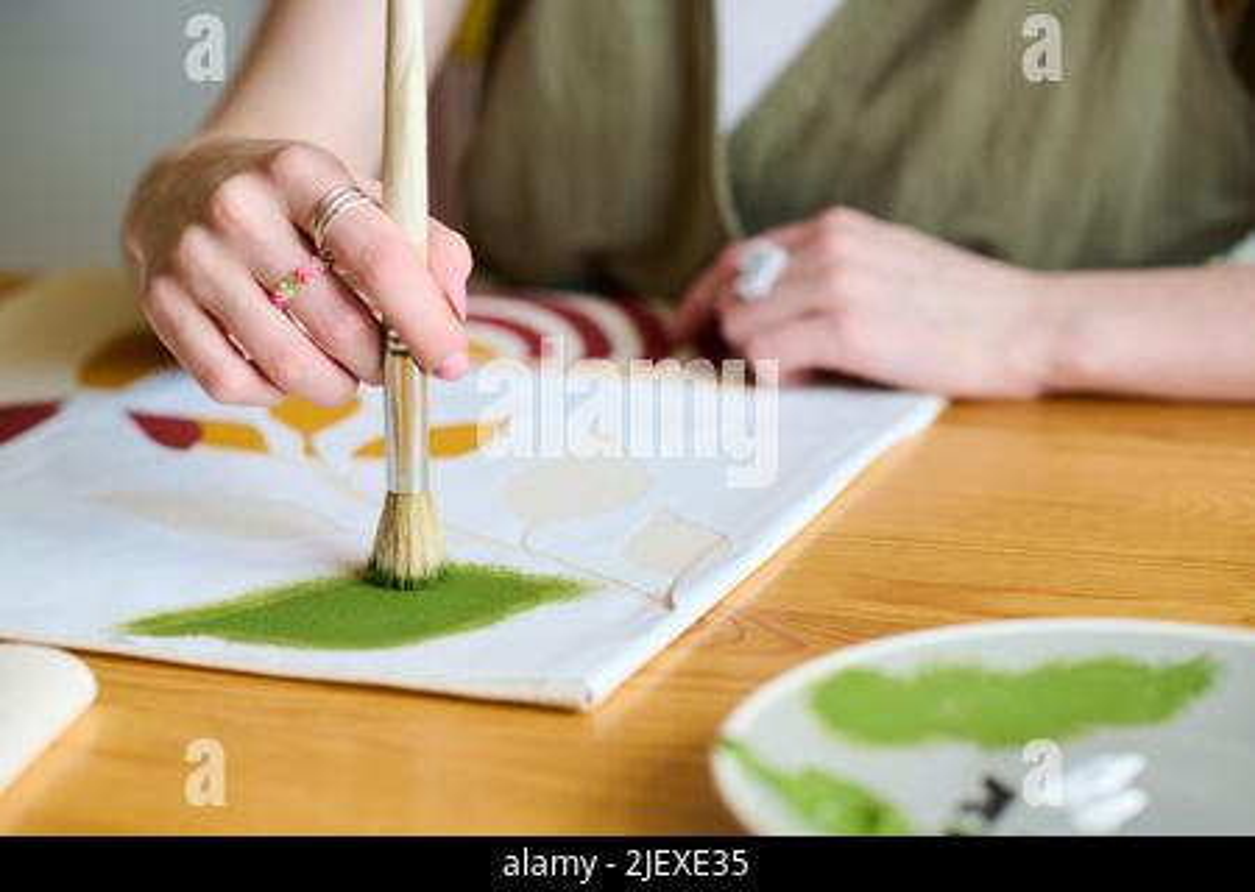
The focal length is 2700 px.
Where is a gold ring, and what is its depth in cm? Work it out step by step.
Location: (333, 213)
Edges: (316, 249), (352, 188)
Span in the image = sqrt((352 - 316)^2 + (249 - 188)^2) = 71 px
Physical span: about 2.0 cm
Distance from the camera = focal length * physical span / span in the image = 2700 * 2.0 / 71 = 76.1 cm
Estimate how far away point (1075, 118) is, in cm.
105.3
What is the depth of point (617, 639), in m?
0.716
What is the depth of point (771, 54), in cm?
106.7
